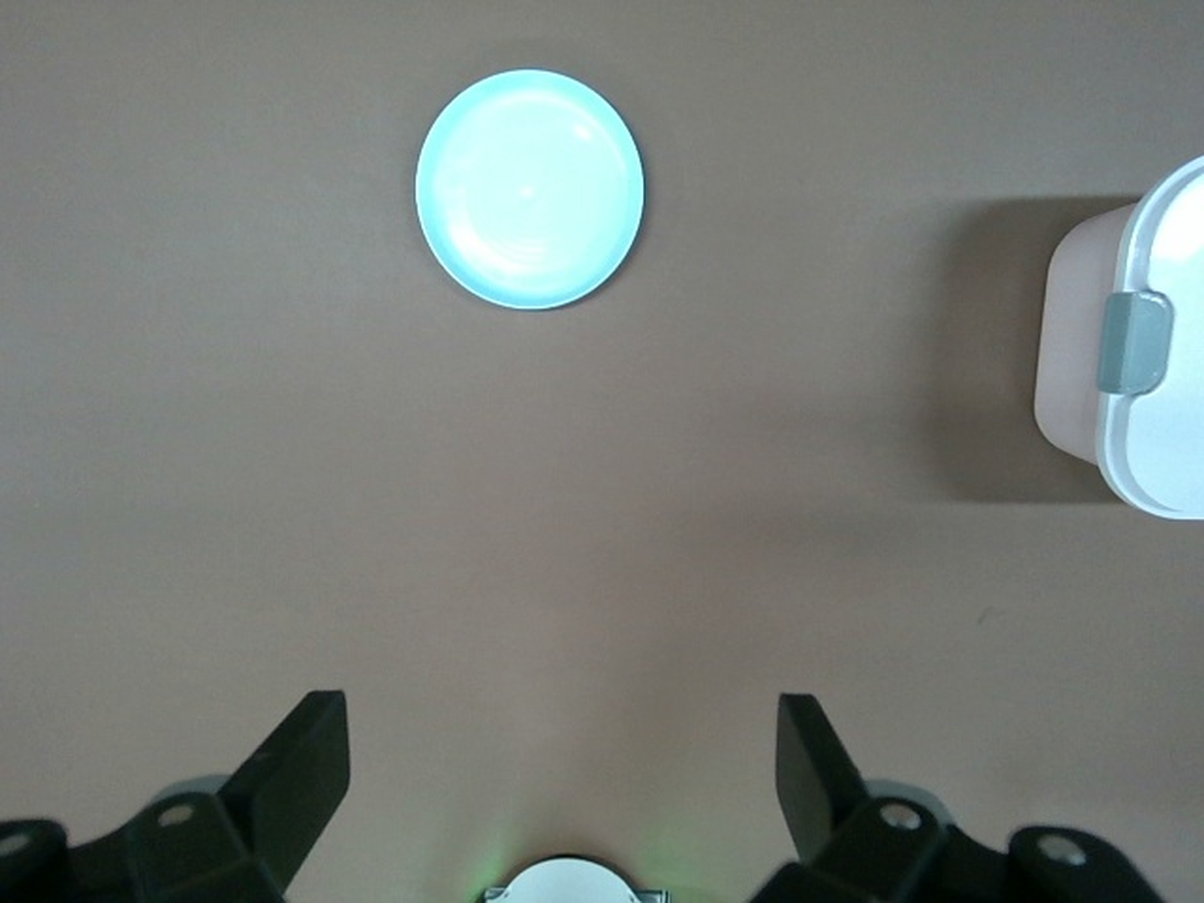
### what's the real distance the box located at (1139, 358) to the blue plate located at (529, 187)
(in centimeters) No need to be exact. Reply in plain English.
About 46 cm, straight-line.

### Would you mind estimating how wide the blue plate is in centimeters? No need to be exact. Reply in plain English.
About 18 cm, judging by the image.

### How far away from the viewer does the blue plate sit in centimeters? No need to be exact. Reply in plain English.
Depth: 60 cm.

